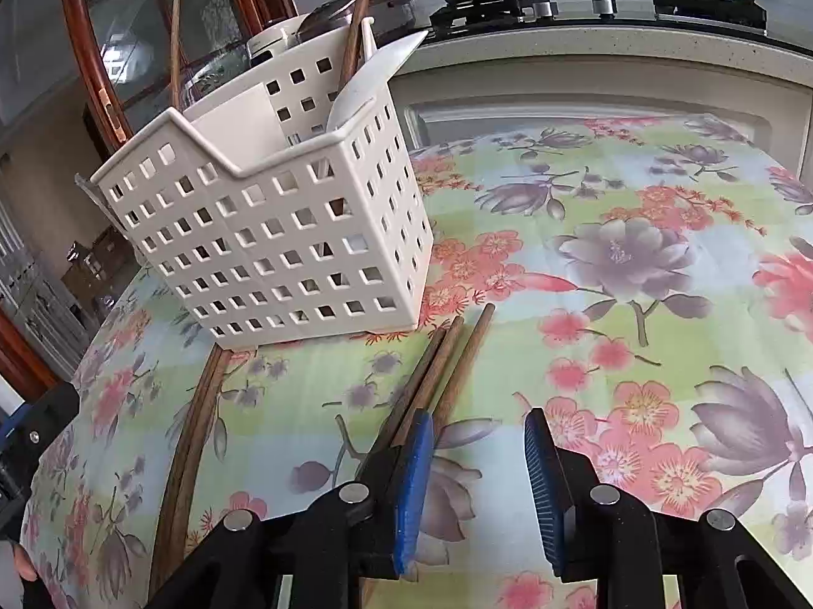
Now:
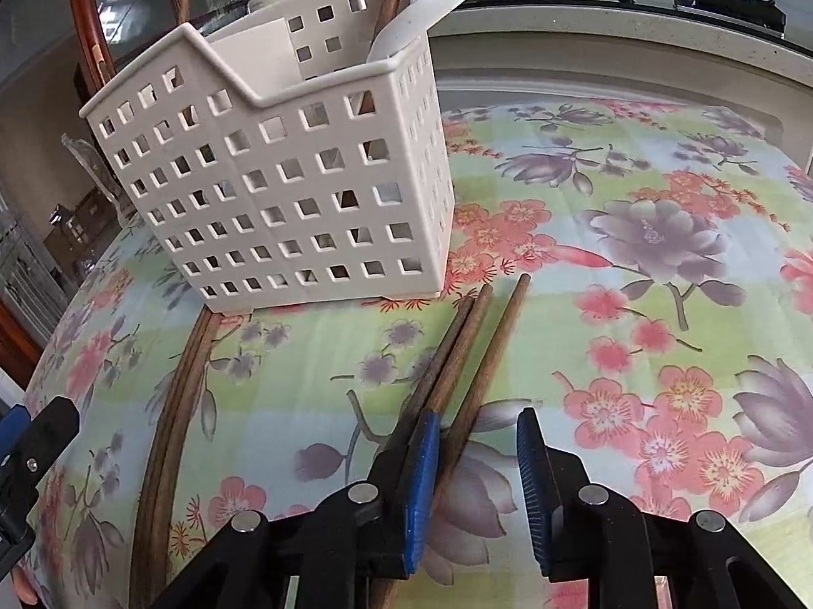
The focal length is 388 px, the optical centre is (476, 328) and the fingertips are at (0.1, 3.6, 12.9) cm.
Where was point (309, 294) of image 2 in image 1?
[302, 331]
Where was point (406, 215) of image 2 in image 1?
[374, 260]
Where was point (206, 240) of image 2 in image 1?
[211, 288]
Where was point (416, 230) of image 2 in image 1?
[385, 273]
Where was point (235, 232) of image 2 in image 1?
[234, 280]
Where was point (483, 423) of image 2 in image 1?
[447, 441]
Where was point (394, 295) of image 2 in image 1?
[376, 329]
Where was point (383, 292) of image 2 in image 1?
[366, 327]
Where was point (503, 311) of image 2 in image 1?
[467, 340]
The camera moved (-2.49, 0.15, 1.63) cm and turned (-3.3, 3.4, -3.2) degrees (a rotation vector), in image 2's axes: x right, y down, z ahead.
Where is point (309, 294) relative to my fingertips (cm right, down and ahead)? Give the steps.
Same point in image 1: (302, 331)
Lens distortion: small
Without the rotation = (302, 331) rotated by (3.3, -3.4, 3.2) degrees = (274, 298)
Parallax in x = 274 - 309 = -35 px
Pixels from centre = 274 - 476 = -202 px
Depth = (focal length × move right - pixels from centre × move ahead) / parallax = (388 × (-2.49) - (-202) × 1.63) / (-35) = (-966.12 - (-329.26)) / (-35) = -636.86 / (-35) = 18.2 cm
Right of the camera ≈ -8.4 cm
Down from the camera ≈ -1.7 cm
From the fingertips = (right, down, depth) - fingertips = (-8.4, -1.7, 18.2) - (0.1, 3.6, 12.9) = (-8.5, -5.3, 5.3) cm
Between the fingers? no
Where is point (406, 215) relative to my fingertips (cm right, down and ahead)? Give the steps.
Same point in image 1: (374, 260)
Lens distortion: small
Without the rotation = (374, 260) rotated by (3.3, -3.4, 3.2) degrees = (352, 229)
Parallax in x = 352 - 406 = -54 px
Pixels from centre = 352 - 476 = -124 px
Depth = (focal length × move right - pixels from centre × move ahead) / parallax = (388 × (-2.49) - (-124) × 1.63) / (-54) = (-966.12 - (-202.12)) / (-54) = -764 / (-54) = 14.1 cm
Right of the camera ≈ -2.6 cm
Down from the camera ≈ -4.3 cm
From the fingertips = (right, down, depth) - fingertips = (-2.6, -4.3, 14.1) - (0.1, 3.6, 12.9) = (-2.7, -7.9, 1.2) cm
Between the fingers? no
